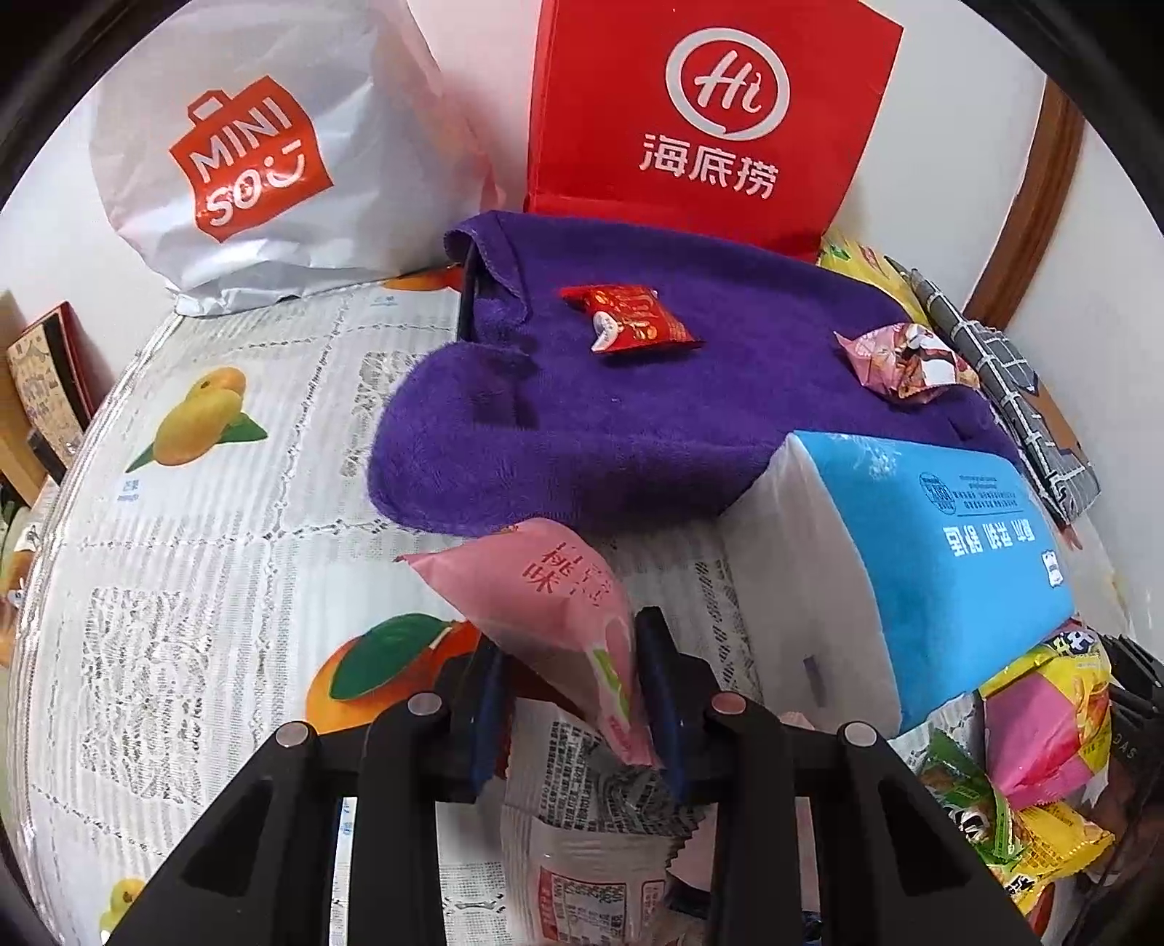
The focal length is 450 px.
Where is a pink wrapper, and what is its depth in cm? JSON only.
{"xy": [539, 592], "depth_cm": 8.7}
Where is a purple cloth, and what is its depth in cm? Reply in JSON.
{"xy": [684, 408], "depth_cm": 19.2}
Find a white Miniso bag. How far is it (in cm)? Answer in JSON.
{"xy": [321, 165], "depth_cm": 15.3}
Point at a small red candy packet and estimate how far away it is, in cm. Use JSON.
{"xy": [628, 316], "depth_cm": 19.6}
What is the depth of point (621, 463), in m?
0.125
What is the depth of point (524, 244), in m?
0.242
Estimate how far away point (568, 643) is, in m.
0.087
